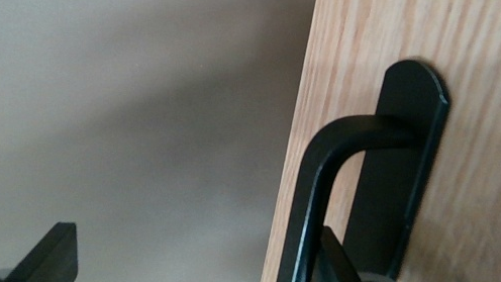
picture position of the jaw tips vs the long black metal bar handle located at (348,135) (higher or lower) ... Lower.
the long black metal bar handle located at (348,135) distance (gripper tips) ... 3 in.
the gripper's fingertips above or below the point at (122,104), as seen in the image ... Below.
